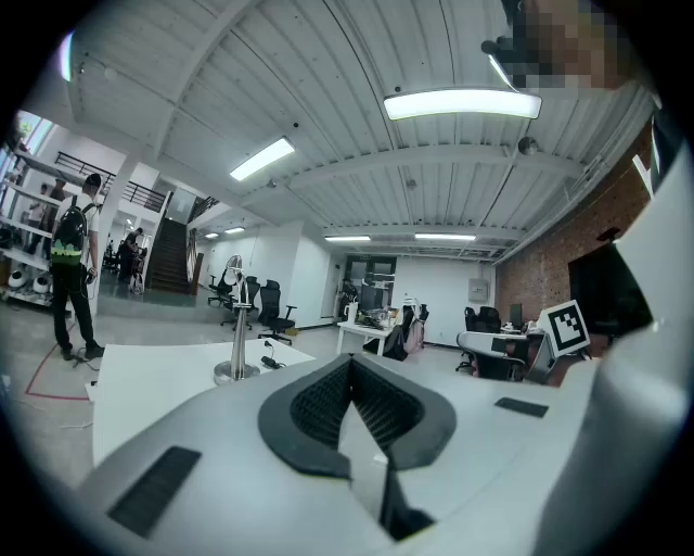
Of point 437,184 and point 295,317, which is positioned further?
point 295,317

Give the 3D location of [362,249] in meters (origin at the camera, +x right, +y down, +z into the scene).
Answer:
(0.493, -0.826, 5.114)

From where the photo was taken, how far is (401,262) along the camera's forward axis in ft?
16.330

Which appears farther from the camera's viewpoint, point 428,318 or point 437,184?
point 428,318

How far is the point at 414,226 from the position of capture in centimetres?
344.9

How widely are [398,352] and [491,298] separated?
3902 mm

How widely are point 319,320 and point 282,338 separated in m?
1.933

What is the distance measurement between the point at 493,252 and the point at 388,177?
11.820ft

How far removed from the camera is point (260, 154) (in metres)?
1.488

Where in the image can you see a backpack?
[71,262]

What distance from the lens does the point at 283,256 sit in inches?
156.22

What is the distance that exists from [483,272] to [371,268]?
133.28 inches

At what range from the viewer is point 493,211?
7.531 feet

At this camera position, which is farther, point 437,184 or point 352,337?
point 352,337

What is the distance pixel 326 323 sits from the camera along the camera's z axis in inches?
200.73

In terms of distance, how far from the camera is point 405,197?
262.4cm

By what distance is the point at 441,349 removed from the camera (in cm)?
387.3

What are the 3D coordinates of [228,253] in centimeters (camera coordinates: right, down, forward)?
(-423.3, -77.3, 505.6)
